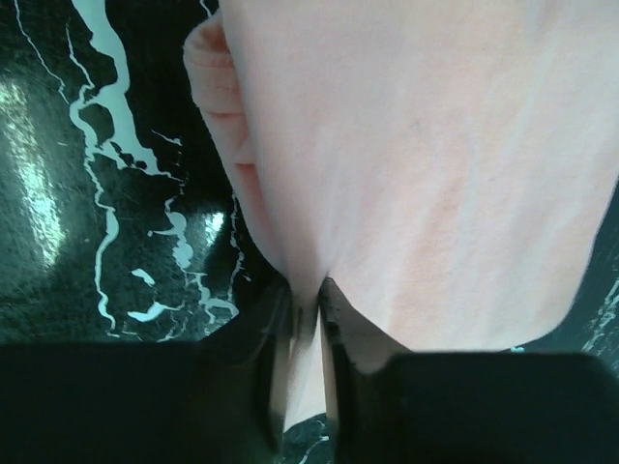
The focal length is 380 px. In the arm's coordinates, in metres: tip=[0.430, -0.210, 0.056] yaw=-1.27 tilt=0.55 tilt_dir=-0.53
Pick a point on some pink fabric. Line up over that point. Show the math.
Pink fabric: at (420, 150)
Going straight down, the gripper lands at: (300, 277)
Offset right in the image: about 0.063 m
Offset up in the image: about 0.042 m
Image right, in the arm's axes = (cos(yaw), sin(yaw)) = (cos(-1.27), sin(-1.27)) = (0.296, -0.955)
Image up, in the arm's axes = (-sin(yaw), cos(yaw)) = (0.955, 0.296)
Move = offset right * image right + offset up * image up = 0.063 * (0.296, -0.955) + 0.042 * (0.955, 0.296) = (0.059, -0.048) m
Goal = tip + move = (0.430, -0.210) + (0.059, -0.048) = (0.489, -0.258) m
Length of the move = sqrt(0.059^2 + (-0.048)^2) = 0.076 m
Already lined up (within 0.02 m)? 0.076 >= 0.02, so no
